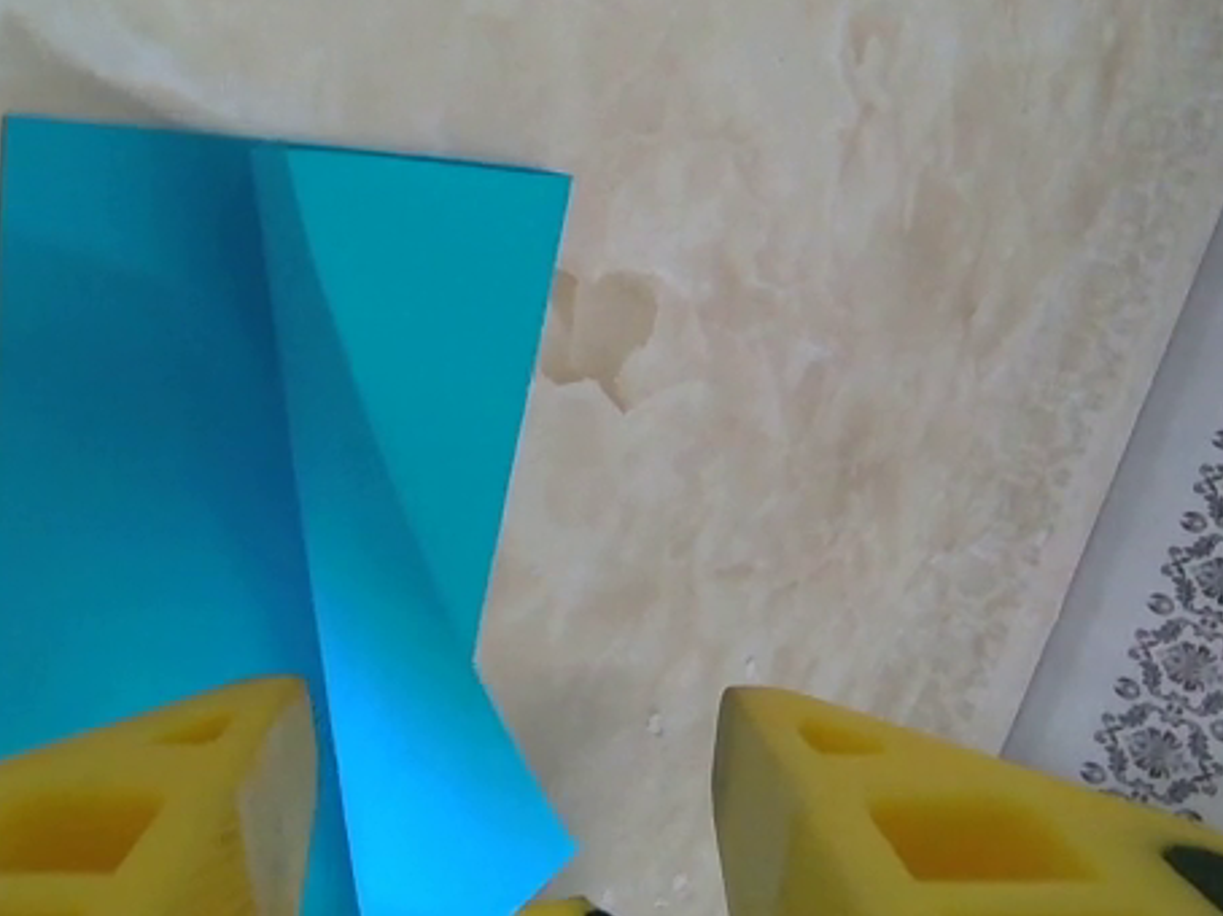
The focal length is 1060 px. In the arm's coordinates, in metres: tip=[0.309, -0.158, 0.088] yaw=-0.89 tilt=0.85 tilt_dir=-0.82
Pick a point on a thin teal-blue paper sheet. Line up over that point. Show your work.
Thin teal-blue paper sheet: at (265, 346)
Going straight down, the gripper lands at: (98, 466)
Error right in the picture ≈ 0.027 m
Error up in the picture ≈ 0.009 m
Picture right, in the arm's axes = (cos(yaw), sin(yaw)) = (cos(-0.89), sin(-0.89)) = (0.629, -0.777)
Picture up, in the arm's axes = (-sin(yaw), cos(yaw)) = (0.777, 0.629)
Move = error right × picture right + error up × picture up = 0.027 × (0.629, -0.777) + 0.009 × (0.777, 0.629) = (0.024, -0.015) m
New position = tip + move = (0.309, -0.158) + (0.024, -0.015) = (0.333, -0.173) m
Distance to move = √(0.024² + (-0.015)²) = 0.028 m
Already lined up (within 0.02 m)? 0.028 ≥ 0.02, so no
